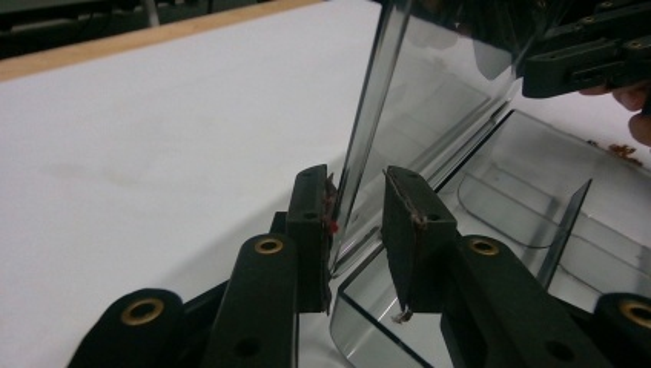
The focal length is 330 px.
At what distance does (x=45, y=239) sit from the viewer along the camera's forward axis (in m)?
0.163

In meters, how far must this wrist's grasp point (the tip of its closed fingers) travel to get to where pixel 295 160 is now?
0.119

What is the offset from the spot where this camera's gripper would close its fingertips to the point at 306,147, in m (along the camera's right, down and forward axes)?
(-0.023, -0.033, 0.123)

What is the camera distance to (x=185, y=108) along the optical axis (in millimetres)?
255

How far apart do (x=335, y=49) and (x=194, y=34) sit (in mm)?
154

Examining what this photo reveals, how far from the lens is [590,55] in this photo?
0.555ft

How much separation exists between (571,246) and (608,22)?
5.21 inches

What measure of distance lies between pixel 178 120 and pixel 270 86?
0.086 m

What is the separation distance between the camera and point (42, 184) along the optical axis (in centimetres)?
18.7

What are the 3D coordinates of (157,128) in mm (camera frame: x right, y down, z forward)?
(-119, -40, 234)

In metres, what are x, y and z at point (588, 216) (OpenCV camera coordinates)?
(0.170, 0.021, 0.214)

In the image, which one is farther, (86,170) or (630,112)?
(630,112)

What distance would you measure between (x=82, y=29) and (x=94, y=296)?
206.7 cm

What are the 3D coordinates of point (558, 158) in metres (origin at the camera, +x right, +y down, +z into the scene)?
(0.148, -0.016, 0.211)

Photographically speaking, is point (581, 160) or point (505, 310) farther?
point (581, 160)

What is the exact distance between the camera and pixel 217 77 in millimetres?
294

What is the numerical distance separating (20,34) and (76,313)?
2066mm

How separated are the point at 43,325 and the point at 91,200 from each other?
2.76 inches

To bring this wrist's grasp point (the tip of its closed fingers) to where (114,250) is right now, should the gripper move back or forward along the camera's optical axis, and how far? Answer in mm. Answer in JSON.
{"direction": "forward", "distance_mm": 49}

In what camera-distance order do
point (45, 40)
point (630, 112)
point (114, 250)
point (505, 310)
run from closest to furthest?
point (505, 310) → point (114, 250) → point (630, 112) → point (45, 40)

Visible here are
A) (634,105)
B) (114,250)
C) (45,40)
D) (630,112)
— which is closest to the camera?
(114,250)

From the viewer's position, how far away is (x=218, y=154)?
0.222 metres

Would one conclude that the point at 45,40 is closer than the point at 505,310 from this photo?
No

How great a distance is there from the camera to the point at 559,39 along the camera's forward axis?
7.61 inches

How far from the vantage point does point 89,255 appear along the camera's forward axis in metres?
0.160

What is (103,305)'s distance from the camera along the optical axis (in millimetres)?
144

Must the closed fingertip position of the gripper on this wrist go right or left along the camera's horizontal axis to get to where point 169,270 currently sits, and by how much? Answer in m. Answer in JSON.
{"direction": "left", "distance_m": 0.084}
